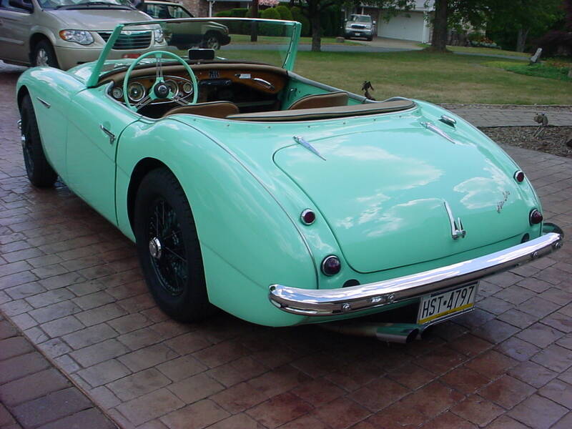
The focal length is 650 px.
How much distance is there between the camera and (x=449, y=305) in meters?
3.04

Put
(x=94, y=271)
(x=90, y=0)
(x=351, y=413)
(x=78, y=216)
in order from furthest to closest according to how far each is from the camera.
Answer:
1. (x=90, y=0)
2. (x=78, y=216)
3. (x=94, y=271)
4. (x=351, y=413)

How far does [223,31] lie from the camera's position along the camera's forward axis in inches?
189

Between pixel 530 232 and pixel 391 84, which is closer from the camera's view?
pixel 530 232

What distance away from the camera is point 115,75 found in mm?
4367

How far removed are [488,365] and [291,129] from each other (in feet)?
5.10

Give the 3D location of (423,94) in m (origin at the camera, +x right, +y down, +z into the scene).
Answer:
(2.62, -2.28, 12.32)

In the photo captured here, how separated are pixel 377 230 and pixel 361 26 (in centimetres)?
3803

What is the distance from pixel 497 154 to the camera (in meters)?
3.64

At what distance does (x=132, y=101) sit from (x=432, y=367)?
2.54m

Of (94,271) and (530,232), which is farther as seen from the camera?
(94,271)

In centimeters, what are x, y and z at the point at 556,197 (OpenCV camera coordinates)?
(248, -15, 594)

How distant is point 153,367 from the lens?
3.07m

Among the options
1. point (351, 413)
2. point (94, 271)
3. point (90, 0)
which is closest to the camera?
point (351, 413)

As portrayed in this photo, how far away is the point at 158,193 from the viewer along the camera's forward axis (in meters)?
3.34

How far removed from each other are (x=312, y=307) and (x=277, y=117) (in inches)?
49.8

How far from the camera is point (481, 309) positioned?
380 cm

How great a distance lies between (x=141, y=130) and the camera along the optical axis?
3.56 m

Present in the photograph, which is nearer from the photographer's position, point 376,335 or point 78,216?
point 376,335

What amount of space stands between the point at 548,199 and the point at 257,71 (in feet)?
9.67

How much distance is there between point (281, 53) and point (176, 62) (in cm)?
95

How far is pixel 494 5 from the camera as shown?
1053 inches

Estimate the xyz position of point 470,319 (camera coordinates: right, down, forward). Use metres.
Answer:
(1.05, 0.60, 3.67)
